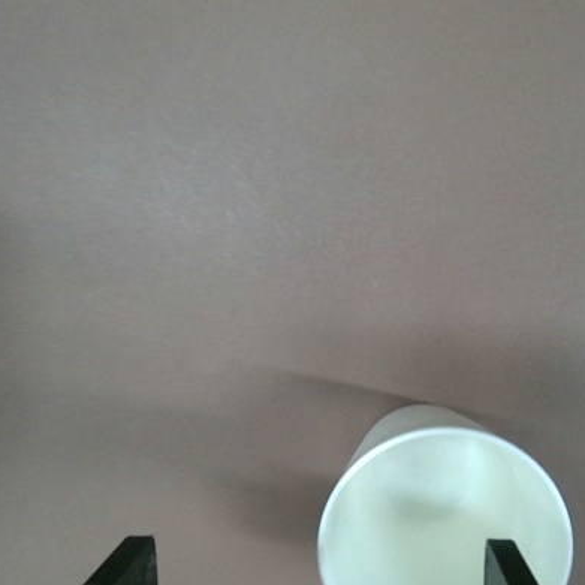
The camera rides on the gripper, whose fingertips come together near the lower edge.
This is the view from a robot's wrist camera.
What is the lateral distance, with direction, from the gripper tips to the cup, in mm?
Right by 42 millimetres.
Please tell me the depth of the cup as seen from the camera. Use mm.
254 millimetres.
